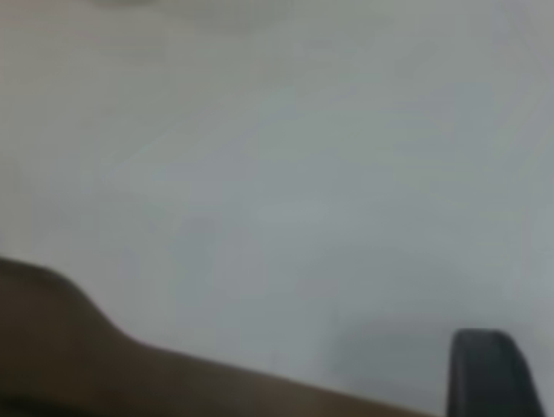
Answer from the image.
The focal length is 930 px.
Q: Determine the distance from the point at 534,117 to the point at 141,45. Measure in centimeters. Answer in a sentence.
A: Between the point at 534,117 and the point at 141,45, the distance is 20.2 centimeters.
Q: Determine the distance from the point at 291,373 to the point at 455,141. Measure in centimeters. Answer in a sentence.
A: Between the point at 291,373 and the point at 455,141, the distance is 14.0 centimeters.
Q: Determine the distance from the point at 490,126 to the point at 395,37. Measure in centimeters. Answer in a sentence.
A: Between the point at 490,126 and the point at 395,37, the distance is 6.5 centimeters.
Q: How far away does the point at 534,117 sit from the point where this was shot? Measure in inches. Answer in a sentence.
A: The distance from the camera to the point at 534,117 is 18.3 inches.
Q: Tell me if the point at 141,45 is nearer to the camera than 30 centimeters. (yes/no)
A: No
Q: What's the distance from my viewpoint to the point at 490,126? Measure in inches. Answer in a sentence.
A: Seen from the camera, the point at 490,126 lies at a depth of 18.3 inches.
